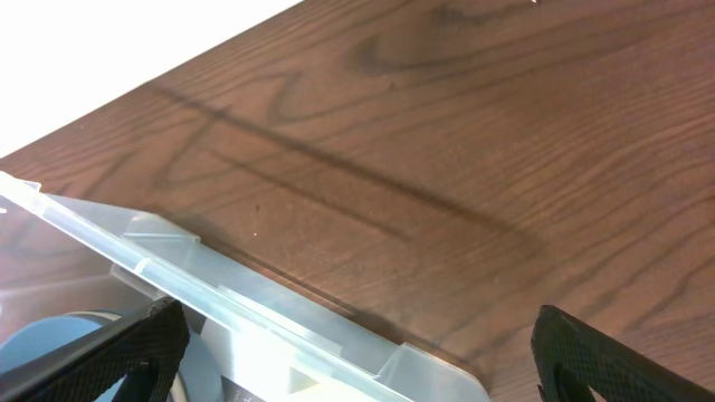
How far away is the container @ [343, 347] from the hand's fingertips, in centimetres?
22.2
